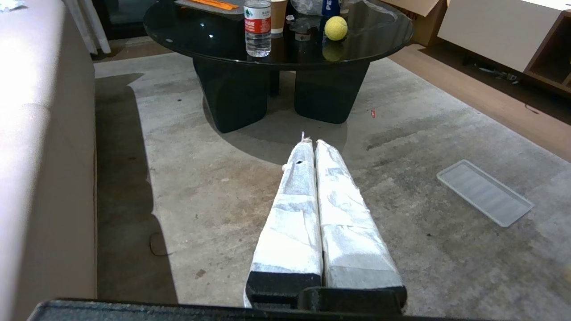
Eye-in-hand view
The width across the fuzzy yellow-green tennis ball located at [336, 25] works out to 6.4 centimeters.
